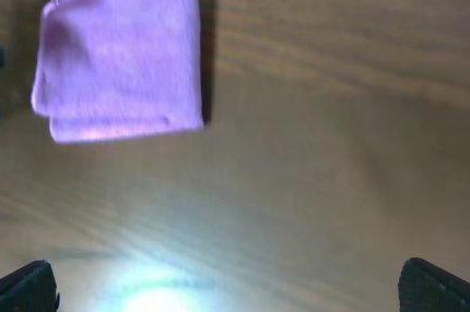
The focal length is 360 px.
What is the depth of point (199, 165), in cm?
30.7
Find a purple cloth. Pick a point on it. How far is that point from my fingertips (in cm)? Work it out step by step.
Where the fingertips would meet: at (221, 286), depth ≈ 9.5 cm
Purple cloth: at (117, 86), depth ≈ 30.9 cm
Forward = object depth - fingertip depth = 30.9 - 9.5 = 21.4 cm
Right of the fingertips ≈ -9.1 cm
Down from the fingertips ≈ -9.6 cm
Straight-line distance = sqrt(forward^2 + right^2 + down^2) = sqrt(21.4^2 + (-9.1)^2 + (-9.6)^2) = 25.2 cm
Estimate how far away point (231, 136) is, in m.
0.30
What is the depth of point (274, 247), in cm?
28.0
